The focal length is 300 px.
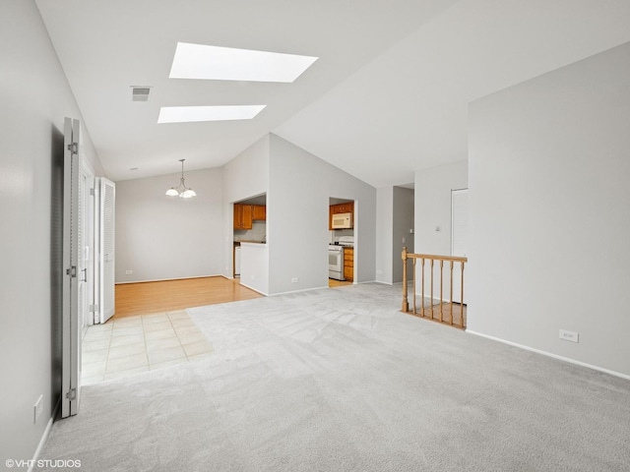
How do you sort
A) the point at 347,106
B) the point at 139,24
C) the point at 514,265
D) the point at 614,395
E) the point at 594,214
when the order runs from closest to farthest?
the point at 139,24 → the point at 614,395 → the point at 594,214 → the point at 514,265 → the point at 347,106

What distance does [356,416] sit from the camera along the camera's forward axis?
2076 millimetres

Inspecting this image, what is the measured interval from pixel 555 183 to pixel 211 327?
4.30 meters

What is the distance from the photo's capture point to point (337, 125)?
5.31 metres

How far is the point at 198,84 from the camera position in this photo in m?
3.10

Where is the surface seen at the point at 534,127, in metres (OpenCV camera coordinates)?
(2.33, -1.15, 3.23)

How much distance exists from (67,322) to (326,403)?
73.4 inches

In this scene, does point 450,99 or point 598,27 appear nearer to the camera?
point 598,27

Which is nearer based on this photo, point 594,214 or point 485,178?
point 594,214

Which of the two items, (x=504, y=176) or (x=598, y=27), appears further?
(x=504, y=176)

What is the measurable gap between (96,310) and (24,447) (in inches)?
123

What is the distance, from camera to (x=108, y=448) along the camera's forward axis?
1.78 m

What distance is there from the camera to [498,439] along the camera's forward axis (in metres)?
1.84

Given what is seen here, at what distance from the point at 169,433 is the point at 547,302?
11.7 ft

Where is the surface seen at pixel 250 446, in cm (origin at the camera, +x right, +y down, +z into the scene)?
(-38, 124, 179)

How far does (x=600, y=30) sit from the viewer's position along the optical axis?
8.45 feet

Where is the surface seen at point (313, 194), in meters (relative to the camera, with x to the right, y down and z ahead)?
(-0.03, -0.91, 6.61)

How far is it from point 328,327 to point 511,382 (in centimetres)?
205

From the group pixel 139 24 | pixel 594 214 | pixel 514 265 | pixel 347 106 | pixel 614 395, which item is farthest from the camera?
pixel 347 106

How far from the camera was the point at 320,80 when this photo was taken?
3.73m

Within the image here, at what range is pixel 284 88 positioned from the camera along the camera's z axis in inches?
148

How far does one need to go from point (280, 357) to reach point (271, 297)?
2.82 metres

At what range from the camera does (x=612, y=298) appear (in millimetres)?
2734
